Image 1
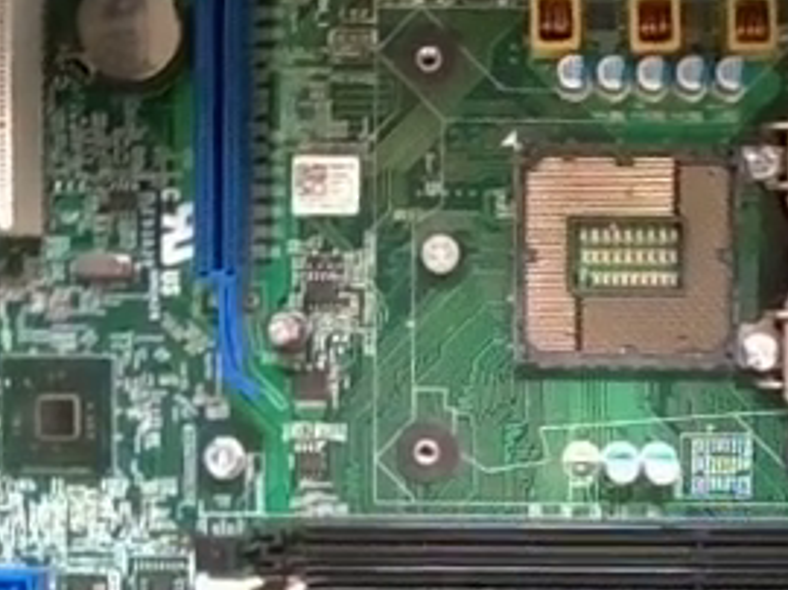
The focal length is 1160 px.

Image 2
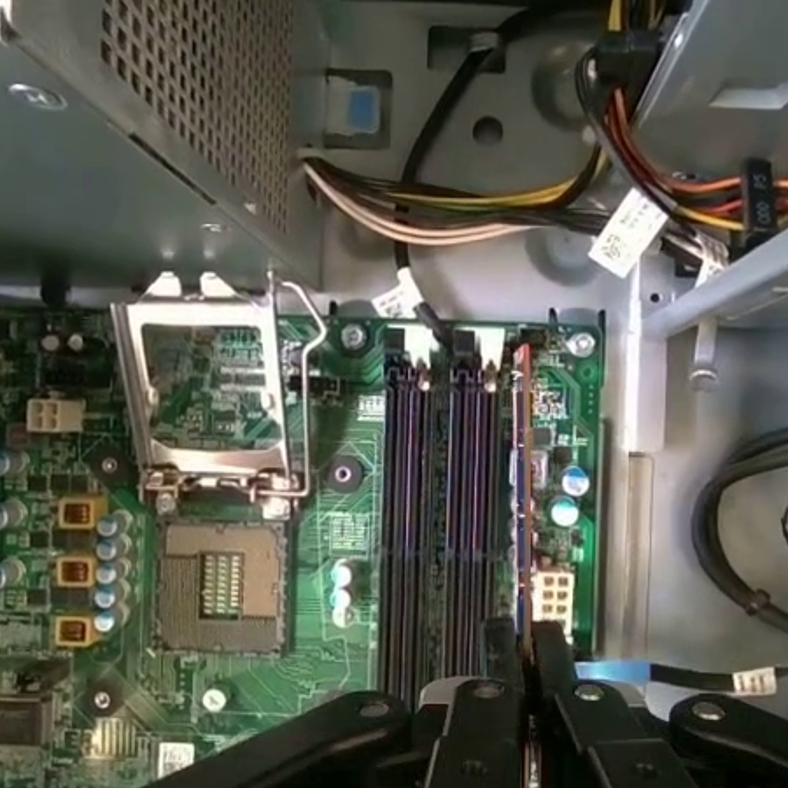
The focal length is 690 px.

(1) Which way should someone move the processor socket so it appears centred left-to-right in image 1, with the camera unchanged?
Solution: left
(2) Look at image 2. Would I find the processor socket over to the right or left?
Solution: left
